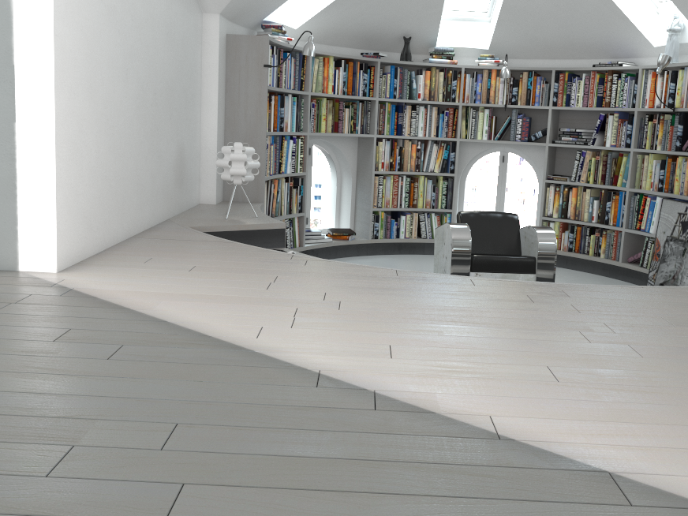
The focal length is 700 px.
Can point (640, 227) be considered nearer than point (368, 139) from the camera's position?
Yes

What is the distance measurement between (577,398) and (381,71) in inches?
229

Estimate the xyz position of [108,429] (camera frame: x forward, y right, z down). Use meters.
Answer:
(1.58, -0.52, 0.38)

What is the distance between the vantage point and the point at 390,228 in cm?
753

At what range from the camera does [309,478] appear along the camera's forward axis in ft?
4.61

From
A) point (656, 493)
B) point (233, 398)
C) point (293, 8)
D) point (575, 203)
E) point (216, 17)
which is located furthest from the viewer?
point (575, 203)

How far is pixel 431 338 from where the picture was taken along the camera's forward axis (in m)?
2.34

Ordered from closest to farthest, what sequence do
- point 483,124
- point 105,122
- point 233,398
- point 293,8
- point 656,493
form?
point 656,493, point 233,398, point 105,122, point 293,8, point 483,124

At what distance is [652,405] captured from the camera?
1845 millimetres

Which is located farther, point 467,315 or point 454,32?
point 454,32

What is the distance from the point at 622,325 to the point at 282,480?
1685 mm

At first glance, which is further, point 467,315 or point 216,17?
point 216,17

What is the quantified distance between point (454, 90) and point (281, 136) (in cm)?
216

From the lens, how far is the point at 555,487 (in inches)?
55.5

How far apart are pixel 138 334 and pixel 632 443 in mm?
1472

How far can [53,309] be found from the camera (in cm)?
249

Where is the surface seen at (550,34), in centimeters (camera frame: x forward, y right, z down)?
(700, 211, -229)

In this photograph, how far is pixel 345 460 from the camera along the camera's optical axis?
1485 millimetres

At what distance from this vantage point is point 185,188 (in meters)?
5.11

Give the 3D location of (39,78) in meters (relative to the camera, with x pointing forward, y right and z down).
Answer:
(2.88, -1.26, -0.74)

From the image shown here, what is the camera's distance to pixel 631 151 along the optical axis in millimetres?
6566

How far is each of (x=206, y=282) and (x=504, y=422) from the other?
1642 millimetres

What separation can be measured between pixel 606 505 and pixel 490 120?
6.47 m
